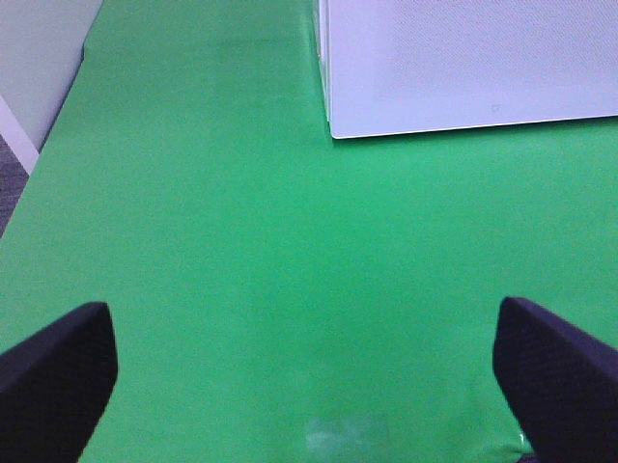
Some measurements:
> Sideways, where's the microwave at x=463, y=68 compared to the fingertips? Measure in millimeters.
166 right
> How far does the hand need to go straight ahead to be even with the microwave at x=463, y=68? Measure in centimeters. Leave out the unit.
40.8
